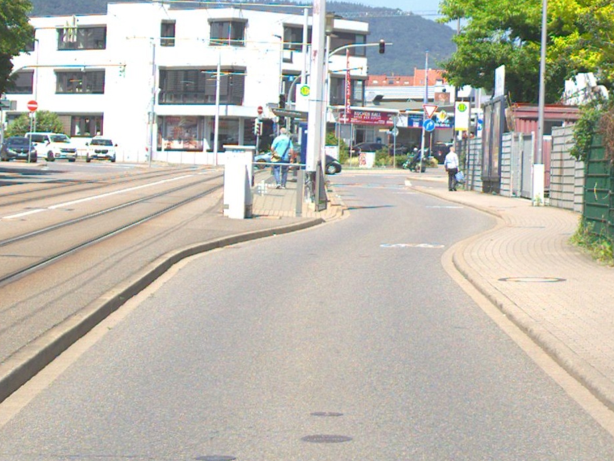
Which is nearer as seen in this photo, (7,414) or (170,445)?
(170,445)

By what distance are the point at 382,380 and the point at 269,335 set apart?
347 cm

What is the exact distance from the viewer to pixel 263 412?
42.8 feet

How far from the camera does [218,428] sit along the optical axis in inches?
485

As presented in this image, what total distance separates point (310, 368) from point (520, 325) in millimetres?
4357

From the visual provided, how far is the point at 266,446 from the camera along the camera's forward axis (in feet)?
38.1

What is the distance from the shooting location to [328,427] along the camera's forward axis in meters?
12.3

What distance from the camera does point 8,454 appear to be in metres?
11.2

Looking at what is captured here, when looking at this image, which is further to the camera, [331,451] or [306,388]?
[306,388]

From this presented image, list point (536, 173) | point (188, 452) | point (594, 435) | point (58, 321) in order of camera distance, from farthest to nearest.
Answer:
1. point (536, 173)
2. point (58, 321)
3. point (594, 435)
4. point (188, 452)

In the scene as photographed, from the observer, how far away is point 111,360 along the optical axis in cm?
1607

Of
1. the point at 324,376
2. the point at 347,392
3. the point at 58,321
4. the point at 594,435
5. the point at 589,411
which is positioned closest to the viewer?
the point at 594,435

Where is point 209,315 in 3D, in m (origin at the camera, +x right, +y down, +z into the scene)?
(-0.88, 0.76, 20.42)

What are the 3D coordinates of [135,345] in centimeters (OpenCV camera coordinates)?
(-130, 86, 1729)

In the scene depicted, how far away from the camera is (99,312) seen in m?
18.7

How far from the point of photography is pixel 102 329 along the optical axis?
1776 cm

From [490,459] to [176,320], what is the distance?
8.72 metres

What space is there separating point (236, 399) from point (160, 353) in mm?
3206

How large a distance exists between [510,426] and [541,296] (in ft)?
32.7

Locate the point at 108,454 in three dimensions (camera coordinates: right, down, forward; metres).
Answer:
(-0.98, 1.09, 11.22)

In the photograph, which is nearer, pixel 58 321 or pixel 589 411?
pixel 589 411

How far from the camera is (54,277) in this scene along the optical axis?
22.7 meters

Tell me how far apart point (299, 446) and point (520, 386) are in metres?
3.24
